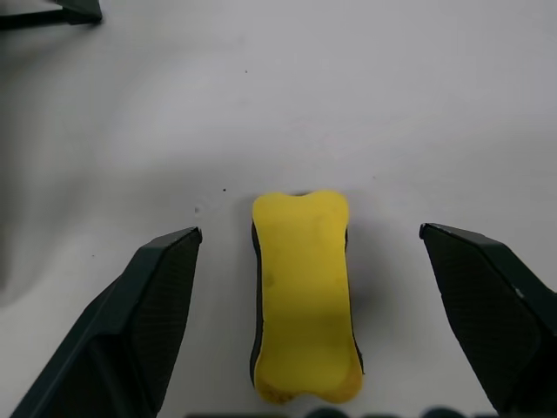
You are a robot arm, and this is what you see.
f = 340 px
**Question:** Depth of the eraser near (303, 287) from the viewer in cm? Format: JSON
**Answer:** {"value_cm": 11.4}

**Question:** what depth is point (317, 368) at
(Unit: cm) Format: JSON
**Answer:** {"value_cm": 10.4}

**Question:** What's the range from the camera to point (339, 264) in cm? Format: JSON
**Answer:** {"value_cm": 11.7}

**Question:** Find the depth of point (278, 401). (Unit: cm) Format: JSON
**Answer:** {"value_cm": 10.3}

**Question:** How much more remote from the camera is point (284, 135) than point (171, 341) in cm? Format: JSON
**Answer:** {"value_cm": 8.2}

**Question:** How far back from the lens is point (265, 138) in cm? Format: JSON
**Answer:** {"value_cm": 16.0}

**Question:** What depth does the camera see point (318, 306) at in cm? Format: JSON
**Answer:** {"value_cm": 11.1}

